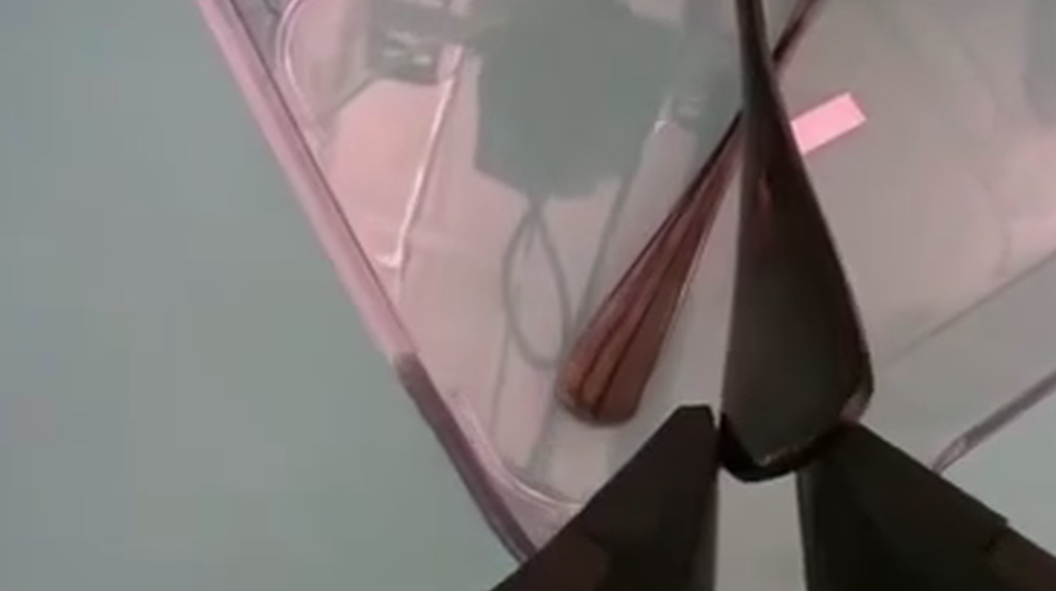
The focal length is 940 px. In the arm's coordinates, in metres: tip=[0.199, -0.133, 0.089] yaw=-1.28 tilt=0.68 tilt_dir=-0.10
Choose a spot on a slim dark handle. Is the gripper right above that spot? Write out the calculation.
Slim dark handle: pixel (607, 370)
Spot straight below the gripper: (579, 488)
Error right in the picture ≈ 0.006 m
Error up in the picture ≈ 0.025 m
Picture right, in the arm's axes = (cos(yaw), sin(yaw)) = (cos(-1.28), sin(-1.28)) = (0.287, -0.958)
Picture up, in the arm's axes = (-sin(yaw), cos(yaw)) = (0.958, 0.287)
Move = error right × picture right + error up × picture up = 0.006 × (0.287, -0.958) + 0.025 × (0.958, 0.287) = (0.026, 0.001) m
New position = tip + move = (0.199, -0.133) + (0.026, 0.001) = (0.225, -0.132) m
Length of the move = √(0.026² + 0.001²) = 0.026 m
Lined up (within 0.02 m)? 0.026 ≥ 0.02, so no
